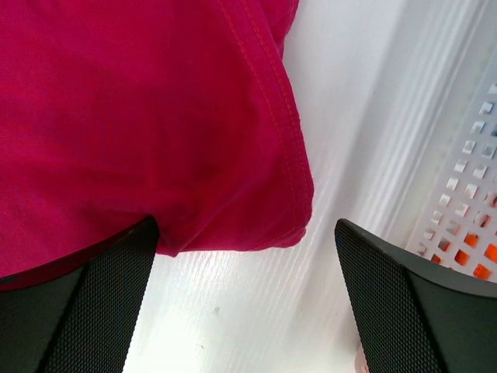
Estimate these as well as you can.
Suppose another picture is butted against this photo's right edge. Is the white basket @ <454, 232> nearer that shared border than the opposite edge?
yes
Which side border of the image, right or left, has more space between it and the white basket @ <454, 232>?
left
